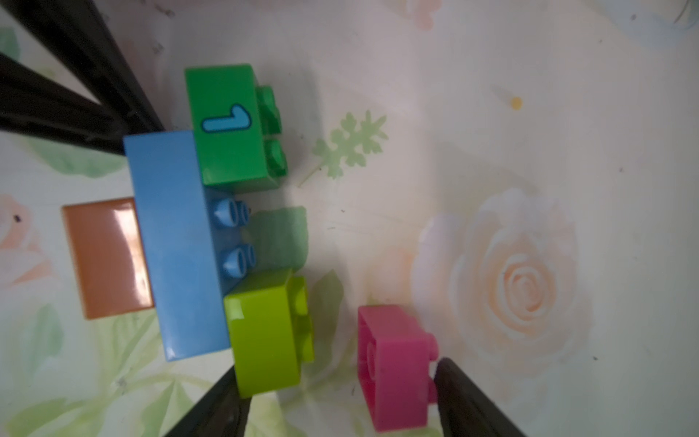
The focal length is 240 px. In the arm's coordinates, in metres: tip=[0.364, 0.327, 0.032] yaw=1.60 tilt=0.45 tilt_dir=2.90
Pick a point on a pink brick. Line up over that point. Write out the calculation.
Pink brick: pixel (397, 352)
Where the gripper would land: (339, 341)
Error right in the image ≈ 0.015 m
Error up in the image ≈ 0.012 m, after correcting for the viewing angle (in raw pixels, the point is below the landing spot)
Image right, in the arm's axes = (cos(yaw), sin(yaw)) = (cos(1.60), sin(1.60)) = (-0.029, 1.000)
Image up, in the arm's axes = (-sin(yaw), cos(yaw)) = (-1.000, -0.029)
Move = error right × image right + error up × image up = 0.015 × (-0.029, 1.000) + 0.012 × (-1.000, -0.029) = (-0.012, 0.015) m
New position = tip + move = (0.364, 0.327) + (-0.012, 0.015) = (0.352, 0.342) m
Distance to move = √((-0.012)² + 0.015²) = 0.019 m
Lined up before moving (within 0.02 m)? 0.019 < 0.02, so yes
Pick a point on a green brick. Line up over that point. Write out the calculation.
Green brick: pixel (241, 157)
Where the gripper would land: (339, 341)
Error right in the image ≈ -0.035 m
Error up in the image ≈ 0.072 m
Image right, in the arm's axes = (cos(yaw), sin(yaw)) = (cos(1.60), sin(1.60)) = (-0.029, 1.000)
Image up, in the arm's axes = (-sin(yaw), cos(yaw)) = (-1.000, -0.029)
Move = error right × image right + error up × image up = -0.035 × (-0.029, 1.000) + 0.072 × (-1.000, -0.029) = (-0.071, -0.037) m
New position = tip + move = (0.364, 0.327) + (-0.071, -0.037) = (0.293, 0.290) m
Distance to move = √((-0.071)² + (-0.037)²) = 0.080 m
Lined up before moving (within 0.02 m)? 0.080 ≥ 0.02, so no
